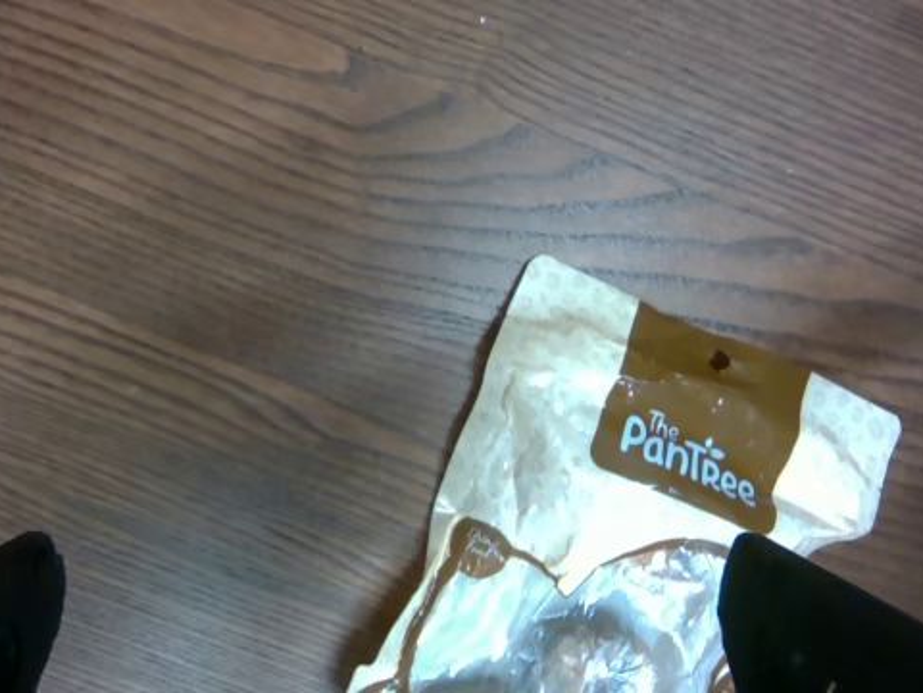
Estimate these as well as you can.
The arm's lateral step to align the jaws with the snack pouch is 9.6 cm right.
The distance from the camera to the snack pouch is 21.6 cm.
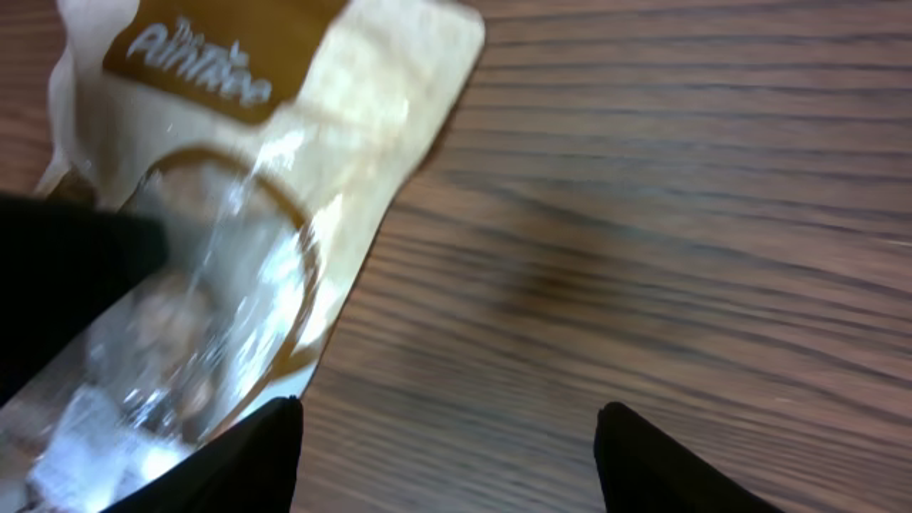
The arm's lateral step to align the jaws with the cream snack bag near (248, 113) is 6.9 cm left.
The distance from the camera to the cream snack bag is 15.5 cm.
